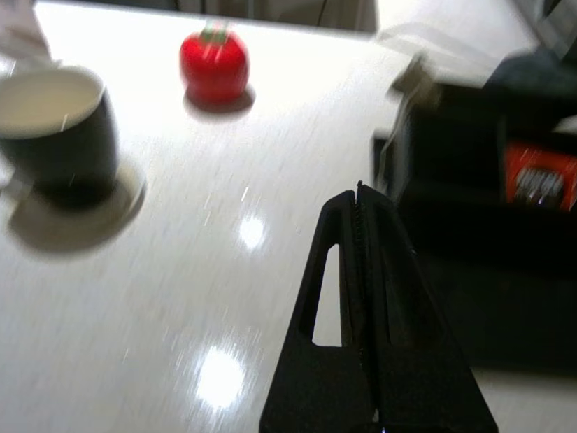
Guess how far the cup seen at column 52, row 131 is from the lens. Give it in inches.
I'd estimate 12.6 inches.

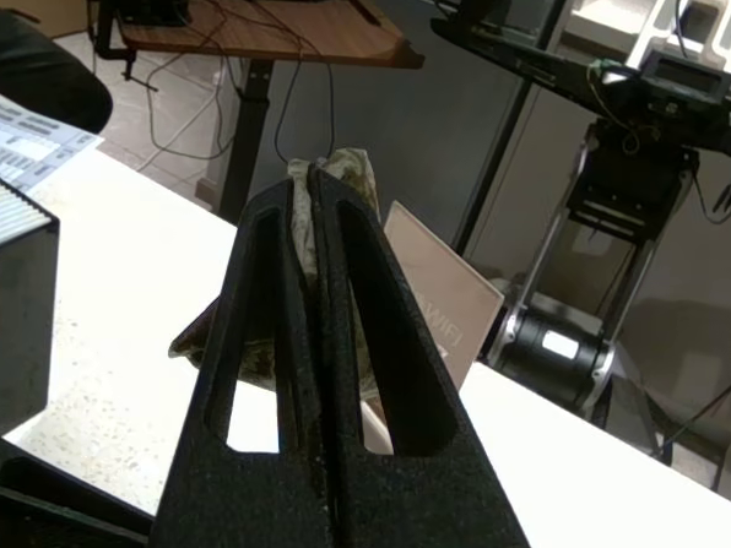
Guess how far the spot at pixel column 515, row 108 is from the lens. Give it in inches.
I'd estimate 63.1 inches.

